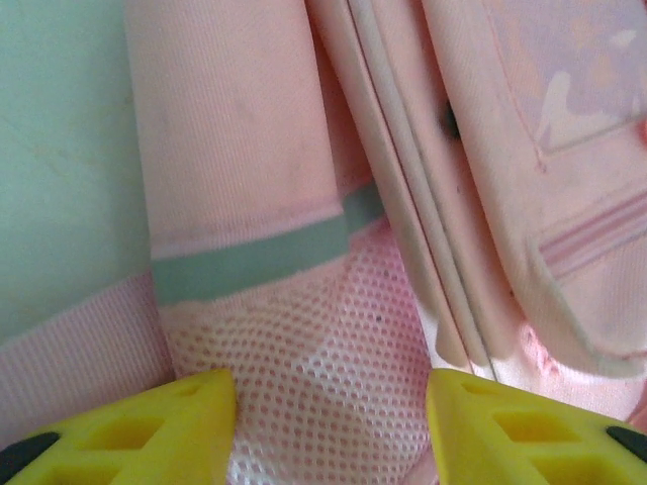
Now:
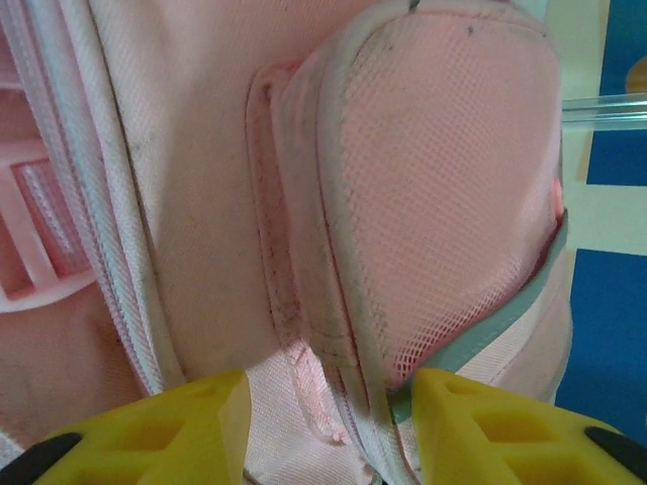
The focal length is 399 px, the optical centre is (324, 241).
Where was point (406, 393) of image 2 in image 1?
moved
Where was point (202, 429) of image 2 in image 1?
on the gripper
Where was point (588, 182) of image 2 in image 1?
out of view
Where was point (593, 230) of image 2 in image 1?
out of view
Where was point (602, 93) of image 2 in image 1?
out of view
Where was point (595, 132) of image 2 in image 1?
out of view
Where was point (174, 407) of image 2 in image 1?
on the gripper
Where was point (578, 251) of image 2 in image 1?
out of view
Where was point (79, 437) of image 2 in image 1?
on the gripper
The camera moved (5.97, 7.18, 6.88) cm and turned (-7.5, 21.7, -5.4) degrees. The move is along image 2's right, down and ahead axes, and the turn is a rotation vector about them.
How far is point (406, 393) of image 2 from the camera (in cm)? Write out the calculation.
Match in image 1: it moved, so can't triangulate
Depth by eye ≈ 9.4 cm
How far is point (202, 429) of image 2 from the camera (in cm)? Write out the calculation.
Match in image 1: it moves with the camera, so can't triangulate
Depth by eye ≈ 6.5 cm
